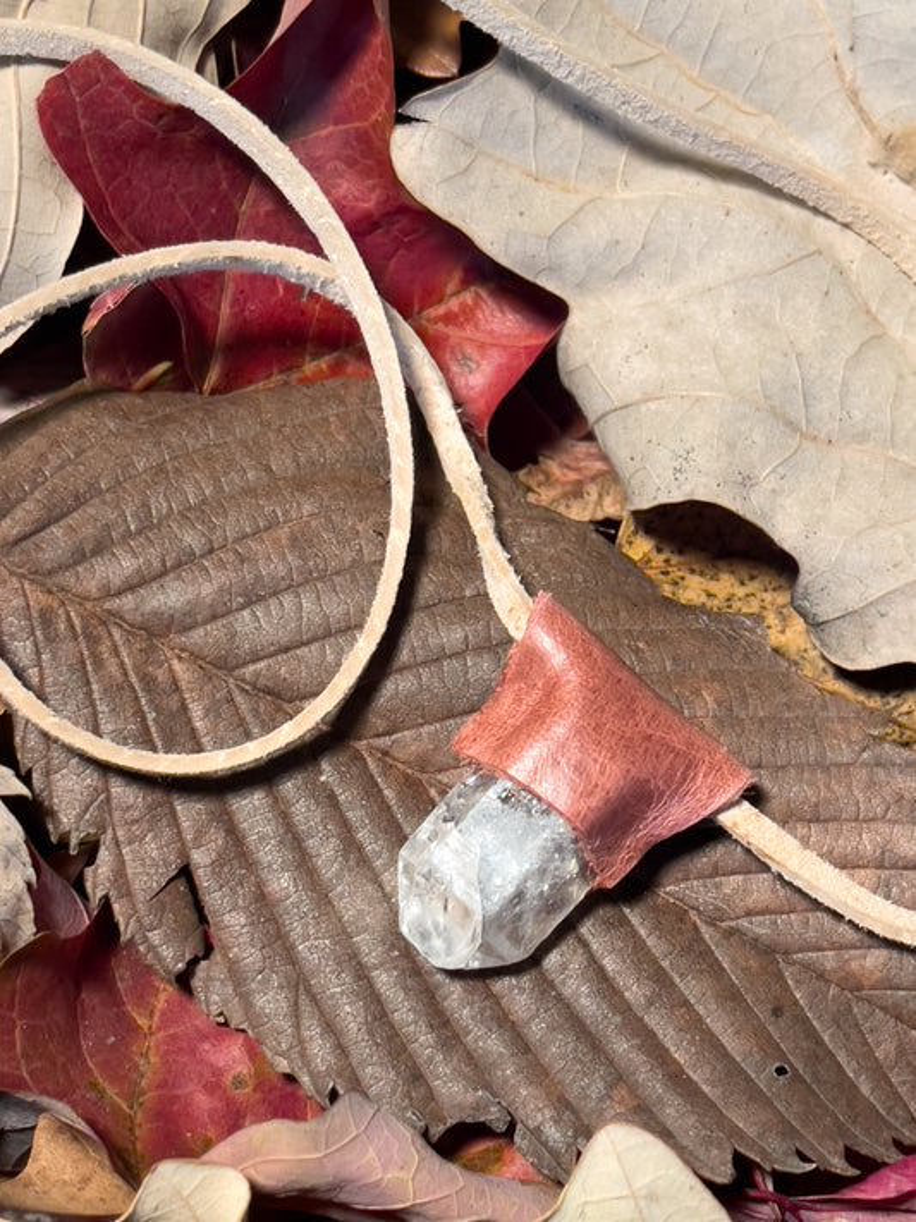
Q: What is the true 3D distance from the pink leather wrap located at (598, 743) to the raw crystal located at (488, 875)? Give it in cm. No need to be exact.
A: 2cm
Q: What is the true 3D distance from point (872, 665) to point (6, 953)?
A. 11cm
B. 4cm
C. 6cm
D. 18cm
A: A. 11cm
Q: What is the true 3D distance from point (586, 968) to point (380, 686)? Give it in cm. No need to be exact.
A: 4cm
